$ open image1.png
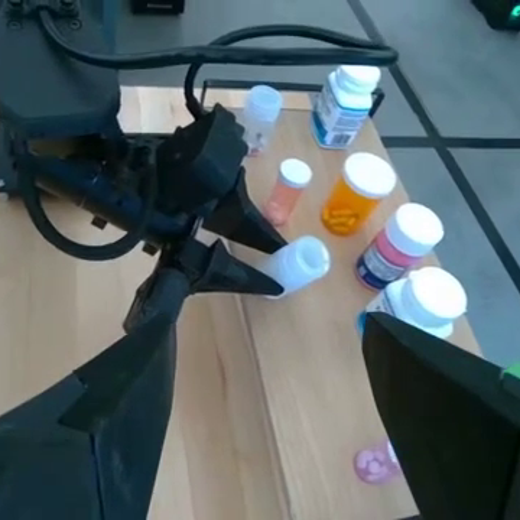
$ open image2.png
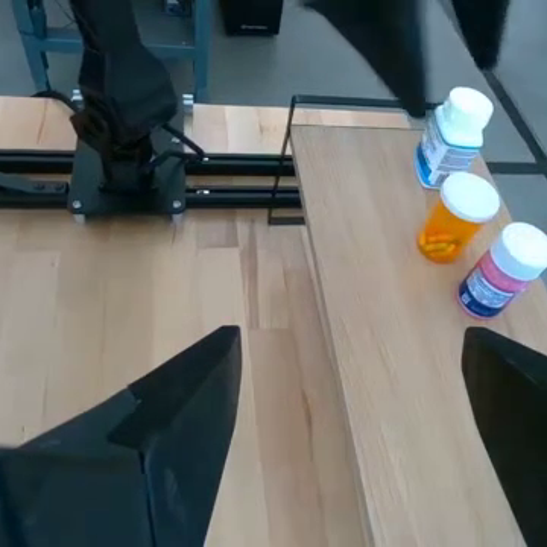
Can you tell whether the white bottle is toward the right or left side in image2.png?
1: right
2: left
1: right

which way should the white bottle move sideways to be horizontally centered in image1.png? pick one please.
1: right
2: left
2: left

